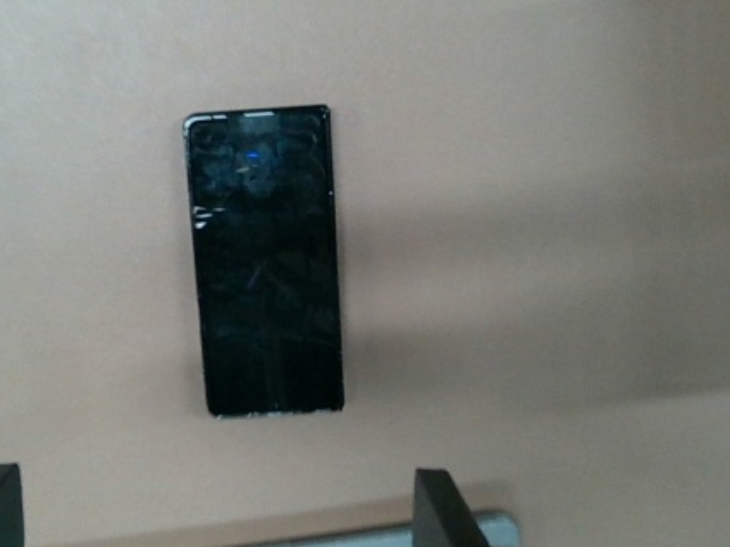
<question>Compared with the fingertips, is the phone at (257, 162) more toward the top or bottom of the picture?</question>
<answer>top</answer>
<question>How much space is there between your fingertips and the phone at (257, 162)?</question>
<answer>18.9 centimetres</answer>
